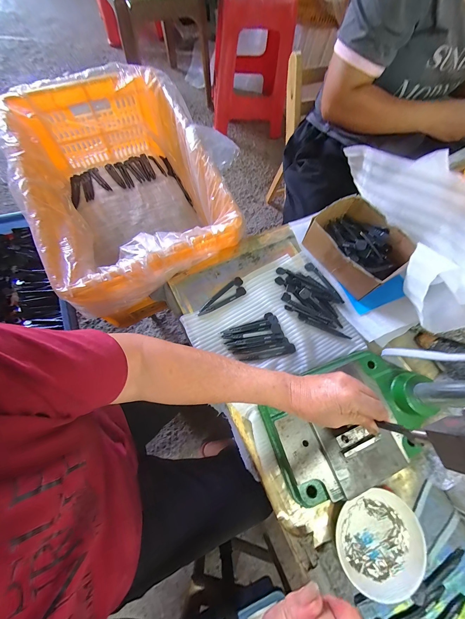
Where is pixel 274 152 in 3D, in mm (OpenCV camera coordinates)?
(206, -778, 1210)

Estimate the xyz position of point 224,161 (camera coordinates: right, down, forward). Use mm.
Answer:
(-22, -435, 718)

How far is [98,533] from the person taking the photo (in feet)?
0.765

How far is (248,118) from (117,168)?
0.864m

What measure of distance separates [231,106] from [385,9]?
89.6cm

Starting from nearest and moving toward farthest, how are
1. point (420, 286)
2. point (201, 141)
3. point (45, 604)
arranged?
1. point (45, 604)
2. point (420, 286)
3. point (201, 141)

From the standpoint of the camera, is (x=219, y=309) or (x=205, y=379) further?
(x=219, y=309)

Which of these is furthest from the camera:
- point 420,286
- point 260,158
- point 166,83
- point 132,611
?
point 260,158

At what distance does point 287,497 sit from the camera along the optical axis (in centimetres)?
34.7

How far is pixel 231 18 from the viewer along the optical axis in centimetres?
84.4

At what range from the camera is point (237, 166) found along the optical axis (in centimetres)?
120.6

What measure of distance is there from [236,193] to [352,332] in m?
0.969

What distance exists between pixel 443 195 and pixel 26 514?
0.582 m

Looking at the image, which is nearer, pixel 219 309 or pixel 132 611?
pixel 219 309

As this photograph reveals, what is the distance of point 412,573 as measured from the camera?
1.048 feet

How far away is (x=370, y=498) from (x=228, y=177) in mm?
1258

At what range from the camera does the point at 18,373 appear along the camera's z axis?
172mm

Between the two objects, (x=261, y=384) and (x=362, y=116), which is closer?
(x=261, y=384)

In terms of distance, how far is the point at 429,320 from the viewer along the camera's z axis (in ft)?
1.302

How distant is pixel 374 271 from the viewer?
423mm

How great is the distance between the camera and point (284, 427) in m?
0.344

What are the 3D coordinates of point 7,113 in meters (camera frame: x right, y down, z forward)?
(-0.426, -0.371, 0.462)

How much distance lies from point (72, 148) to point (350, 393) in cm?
78.6
